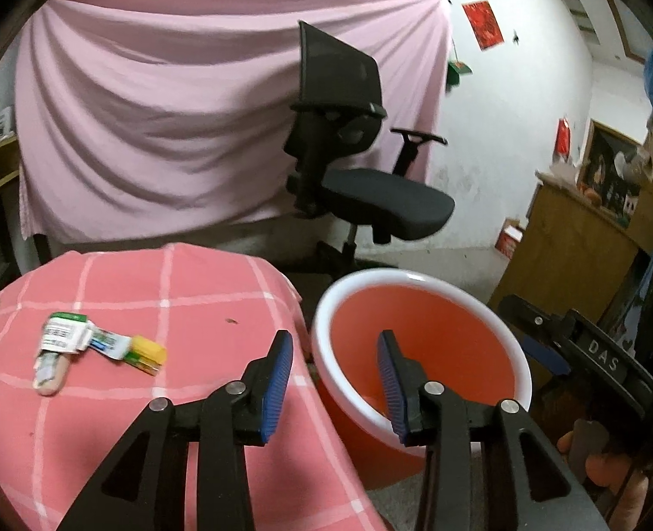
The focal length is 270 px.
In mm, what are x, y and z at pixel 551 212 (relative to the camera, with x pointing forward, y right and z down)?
(573, 683, -166)

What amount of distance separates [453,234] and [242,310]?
174.0 cm

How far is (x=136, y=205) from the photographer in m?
0.744

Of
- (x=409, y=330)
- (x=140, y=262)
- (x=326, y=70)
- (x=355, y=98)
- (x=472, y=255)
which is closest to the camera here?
(x=140, y=262)

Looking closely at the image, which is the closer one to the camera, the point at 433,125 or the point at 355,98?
the point at 355,98

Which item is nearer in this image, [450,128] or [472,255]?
[450,128]

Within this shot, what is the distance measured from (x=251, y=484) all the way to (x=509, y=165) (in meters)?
2.159

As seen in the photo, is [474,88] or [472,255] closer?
[474,88]

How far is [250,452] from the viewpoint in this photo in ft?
0.405

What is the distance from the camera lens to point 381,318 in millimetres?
375

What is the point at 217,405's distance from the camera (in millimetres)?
67

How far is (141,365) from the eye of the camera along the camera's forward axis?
5.85 inches

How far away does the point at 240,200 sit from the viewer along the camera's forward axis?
0.940 meters

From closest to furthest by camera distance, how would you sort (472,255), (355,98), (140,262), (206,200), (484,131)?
1. (140,262)
2. (355,98)
3. (206,200)
4. (484,131)
5. (472,255)

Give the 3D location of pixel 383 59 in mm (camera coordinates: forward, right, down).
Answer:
(832, 228, -855)

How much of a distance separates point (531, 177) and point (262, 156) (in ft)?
7.258

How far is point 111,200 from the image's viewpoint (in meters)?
0.684

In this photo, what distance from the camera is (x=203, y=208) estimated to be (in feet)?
2.901

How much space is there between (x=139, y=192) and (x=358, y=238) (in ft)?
3.374

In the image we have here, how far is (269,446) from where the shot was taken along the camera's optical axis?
0.131 meters

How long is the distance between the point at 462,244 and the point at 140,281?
197.6 centimetres

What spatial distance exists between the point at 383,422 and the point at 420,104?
1.265m

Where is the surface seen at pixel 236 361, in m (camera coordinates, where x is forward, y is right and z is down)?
(0.182, -0.068, 0.072)
